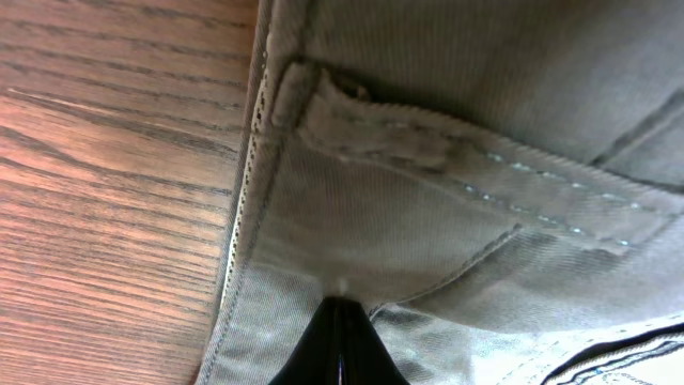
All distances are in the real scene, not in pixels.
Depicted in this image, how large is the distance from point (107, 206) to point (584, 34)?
120 millimetres

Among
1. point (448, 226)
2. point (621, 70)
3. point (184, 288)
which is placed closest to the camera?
point (621, 70)

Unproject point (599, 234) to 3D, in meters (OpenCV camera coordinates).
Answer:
(0.063, 0.010, 0.085)

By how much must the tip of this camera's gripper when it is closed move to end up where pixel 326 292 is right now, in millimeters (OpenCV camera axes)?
(-4, -4, 8)

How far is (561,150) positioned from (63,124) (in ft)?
0.384

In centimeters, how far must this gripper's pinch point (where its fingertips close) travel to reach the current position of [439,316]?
3.3

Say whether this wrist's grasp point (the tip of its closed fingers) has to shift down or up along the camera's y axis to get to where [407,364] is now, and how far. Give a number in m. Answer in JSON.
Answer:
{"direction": "down", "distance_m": 0.026}

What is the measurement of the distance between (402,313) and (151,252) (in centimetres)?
7.8

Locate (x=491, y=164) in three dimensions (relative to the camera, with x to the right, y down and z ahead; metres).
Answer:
(0.034, -0.007, 0.079)

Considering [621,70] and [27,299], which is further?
[27,299]

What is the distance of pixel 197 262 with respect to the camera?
0.104m

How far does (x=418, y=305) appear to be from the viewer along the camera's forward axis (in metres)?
0.104

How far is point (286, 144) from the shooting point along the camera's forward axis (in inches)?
3.14

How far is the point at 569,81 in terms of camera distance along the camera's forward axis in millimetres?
69

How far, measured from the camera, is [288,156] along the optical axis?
82 millimetres

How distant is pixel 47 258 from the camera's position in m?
0.107

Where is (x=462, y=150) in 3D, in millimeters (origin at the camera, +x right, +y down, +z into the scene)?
(27, -10, 78)

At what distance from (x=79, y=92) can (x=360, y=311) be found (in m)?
0.083

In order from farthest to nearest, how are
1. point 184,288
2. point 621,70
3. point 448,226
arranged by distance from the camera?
point 184,288, point 448,226, point 621,70

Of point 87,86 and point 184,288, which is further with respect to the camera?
point 184,288

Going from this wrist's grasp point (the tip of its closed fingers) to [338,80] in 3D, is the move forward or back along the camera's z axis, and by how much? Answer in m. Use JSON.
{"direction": "back", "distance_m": 0.023}

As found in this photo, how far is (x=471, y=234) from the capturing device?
0.089 metres

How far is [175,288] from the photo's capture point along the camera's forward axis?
0.364 feet

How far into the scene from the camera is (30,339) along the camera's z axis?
5.14 inches

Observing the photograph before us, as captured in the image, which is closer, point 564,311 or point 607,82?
point 607,82

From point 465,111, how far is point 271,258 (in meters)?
0.063
